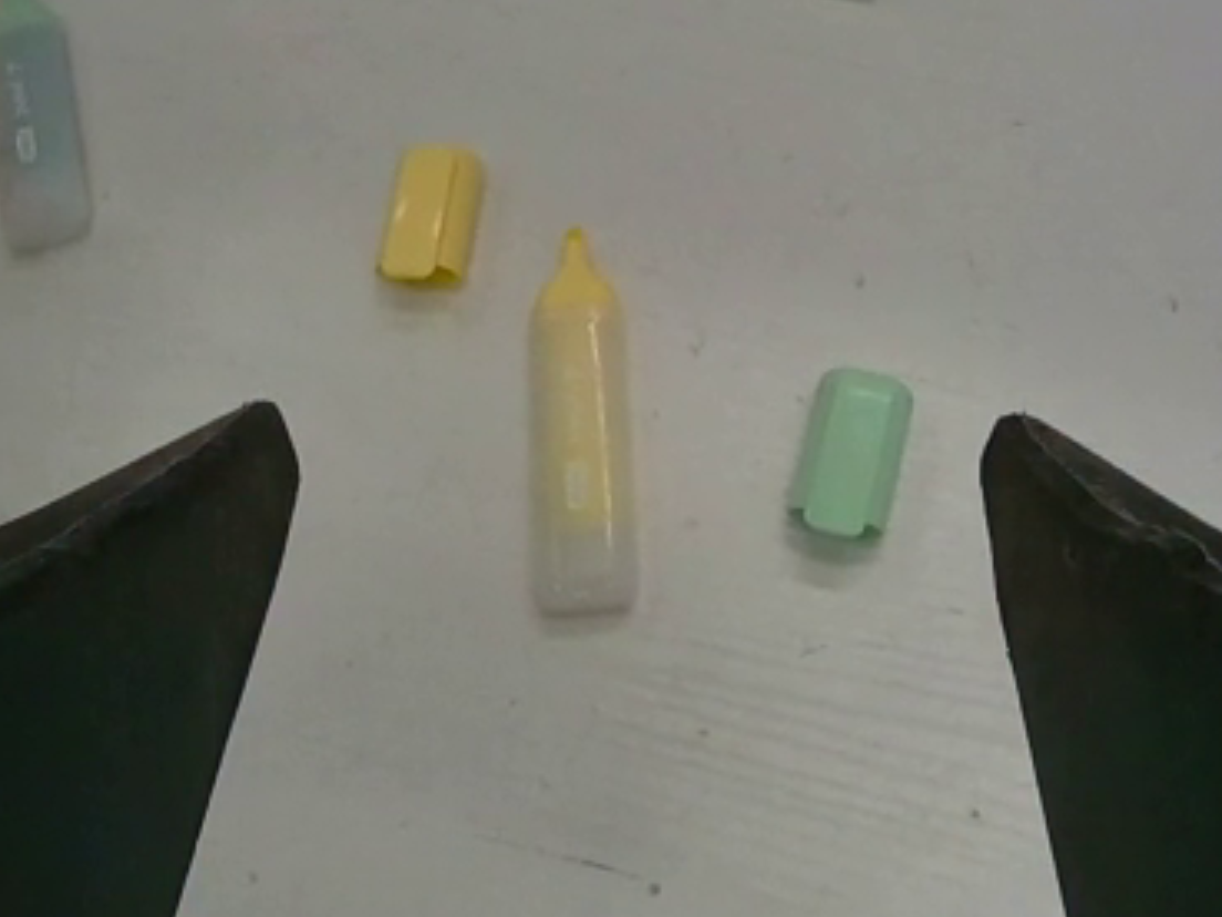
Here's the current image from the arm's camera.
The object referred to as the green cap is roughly 43 mm long.
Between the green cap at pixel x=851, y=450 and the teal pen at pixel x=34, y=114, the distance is 255 mm.
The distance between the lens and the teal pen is 377 mm.
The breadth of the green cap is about 25 mm.
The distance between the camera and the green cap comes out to 316 mm.
